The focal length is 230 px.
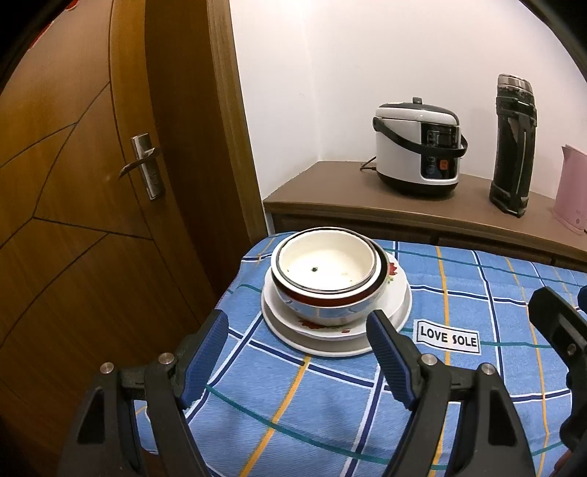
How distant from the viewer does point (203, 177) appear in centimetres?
42.4

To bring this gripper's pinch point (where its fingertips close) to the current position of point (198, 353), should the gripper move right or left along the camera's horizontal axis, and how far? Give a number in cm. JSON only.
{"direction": "left", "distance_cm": 3.8}

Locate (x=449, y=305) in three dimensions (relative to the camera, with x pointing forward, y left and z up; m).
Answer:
(0.247, -0.209, -0.072)

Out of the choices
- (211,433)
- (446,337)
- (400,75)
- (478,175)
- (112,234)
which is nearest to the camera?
(211,433)

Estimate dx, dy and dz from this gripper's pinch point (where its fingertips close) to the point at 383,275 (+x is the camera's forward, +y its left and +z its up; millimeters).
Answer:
(81, -88, 12)

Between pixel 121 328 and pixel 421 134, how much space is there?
754mm

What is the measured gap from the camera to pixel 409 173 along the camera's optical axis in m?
0.399

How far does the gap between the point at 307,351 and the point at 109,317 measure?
1.426 feet

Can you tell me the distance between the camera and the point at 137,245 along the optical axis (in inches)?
16.39

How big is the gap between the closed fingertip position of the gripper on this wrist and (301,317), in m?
0.099

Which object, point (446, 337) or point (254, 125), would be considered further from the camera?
point (254, 125)

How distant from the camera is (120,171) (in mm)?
308

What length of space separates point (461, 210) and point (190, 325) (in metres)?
0.755

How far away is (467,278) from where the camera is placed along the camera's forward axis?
0.275 metres

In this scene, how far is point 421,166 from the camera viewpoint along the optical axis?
37.7 cm

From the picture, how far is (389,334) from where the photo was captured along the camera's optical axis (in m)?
0.088

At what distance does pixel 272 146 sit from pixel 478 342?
545mm

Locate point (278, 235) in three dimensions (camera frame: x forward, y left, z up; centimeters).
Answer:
(46.5, 3.4, 3.5)

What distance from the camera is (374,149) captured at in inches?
26.92

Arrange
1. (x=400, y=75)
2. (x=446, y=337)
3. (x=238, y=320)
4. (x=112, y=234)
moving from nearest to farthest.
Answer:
1. (x=446, y=337)
2. (x=238, y=320)
3. (x=112, y=234)
4. (x=400, y=75)

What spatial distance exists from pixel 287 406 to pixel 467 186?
0.664 meters

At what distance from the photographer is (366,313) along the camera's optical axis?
0.214 meters

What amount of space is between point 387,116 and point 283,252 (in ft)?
1.216

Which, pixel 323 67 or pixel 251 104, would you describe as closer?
pixel 251 104

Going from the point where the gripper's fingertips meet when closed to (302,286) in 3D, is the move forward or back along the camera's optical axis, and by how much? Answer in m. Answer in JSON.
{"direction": "forward", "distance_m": 0.073}

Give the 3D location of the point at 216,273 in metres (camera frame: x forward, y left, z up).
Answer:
(0.607, 0.221, -0.059)

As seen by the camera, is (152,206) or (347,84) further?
(347,84)
